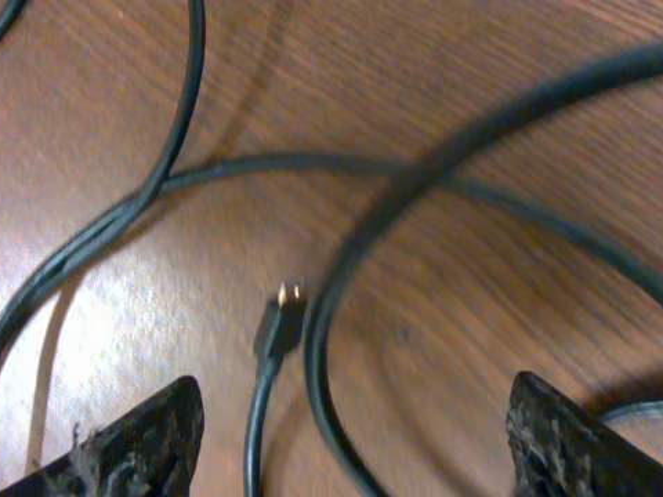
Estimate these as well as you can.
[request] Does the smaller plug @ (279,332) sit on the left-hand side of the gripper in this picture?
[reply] yes
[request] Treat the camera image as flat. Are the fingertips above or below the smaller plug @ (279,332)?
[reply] Below.
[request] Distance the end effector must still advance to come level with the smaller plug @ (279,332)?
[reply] Roughly 5.0 cm.
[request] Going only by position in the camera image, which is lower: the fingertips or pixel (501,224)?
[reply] The fingertips.
